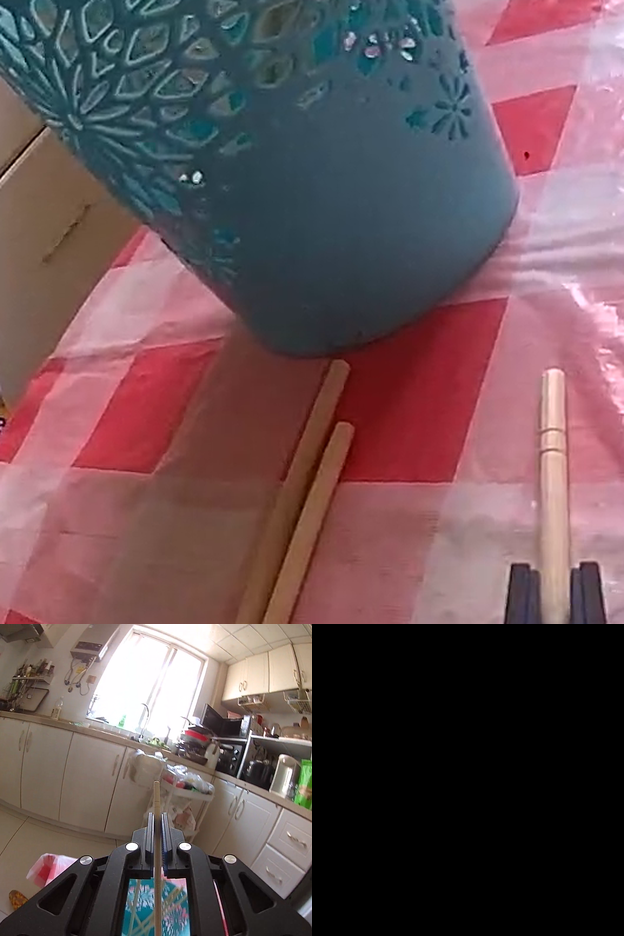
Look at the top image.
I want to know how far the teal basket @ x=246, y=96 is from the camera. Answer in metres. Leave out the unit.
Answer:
0.158
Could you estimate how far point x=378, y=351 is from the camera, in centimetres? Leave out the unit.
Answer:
20.3
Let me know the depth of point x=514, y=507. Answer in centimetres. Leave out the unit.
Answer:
14.0
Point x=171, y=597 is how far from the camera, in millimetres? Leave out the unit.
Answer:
185
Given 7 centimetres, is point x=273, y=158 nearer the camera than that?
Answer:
no
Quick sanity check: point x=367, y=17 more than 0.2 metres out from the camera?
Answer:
no
